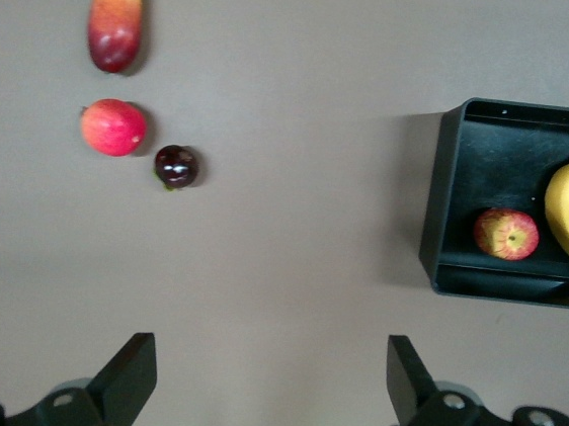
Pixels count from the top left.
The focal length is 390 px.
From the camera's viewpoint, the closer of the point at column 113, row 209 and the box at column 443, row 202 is the box at column 443, row 202.
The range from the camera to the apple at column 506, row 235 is 50.2 cm.
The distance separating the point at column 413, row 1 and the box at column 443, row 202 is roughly 27.5 cm.
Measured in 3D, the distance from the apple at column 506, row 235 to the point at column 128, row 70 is 56.7 cm.
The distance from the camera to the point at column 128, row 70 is 56.1 cm.
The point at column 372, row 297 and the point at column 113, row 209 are 41.8 cm apart.
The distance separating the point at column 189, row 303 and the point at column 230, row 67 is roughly 36.3 cm.
